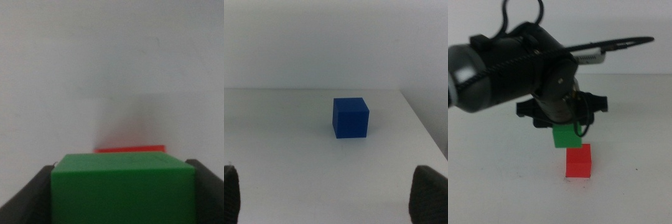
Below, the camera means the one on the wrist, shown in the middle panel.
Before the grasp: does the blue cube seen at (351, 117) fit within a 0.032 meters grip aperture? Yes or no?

no

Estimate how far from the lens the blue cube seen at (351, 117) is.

around 452 millimeters

